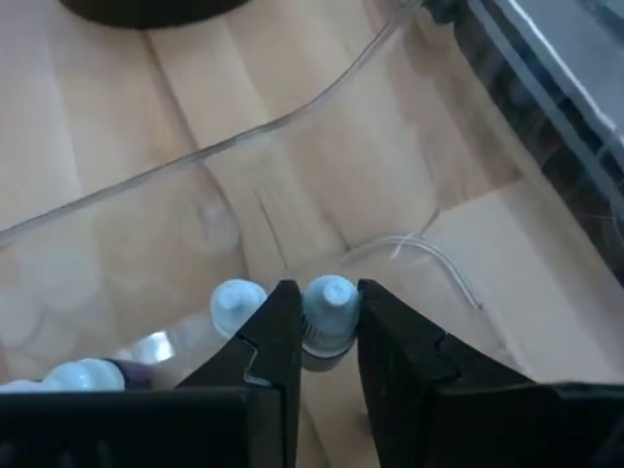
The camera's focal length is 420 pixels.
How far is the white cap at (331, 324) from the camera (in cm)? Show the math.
Real size: about 1.9 cm
Edges: (331, 276), (331, 356)
Size in the image = 356 - 276 = 80 px
Distance from the camera = focal length * real size / size in the image = 420 * 1.9 / 80 = 10.0 cm
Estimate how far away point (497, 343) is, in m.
0.153
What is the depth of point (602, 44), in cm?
18.9
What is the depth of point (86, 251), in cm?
17.3
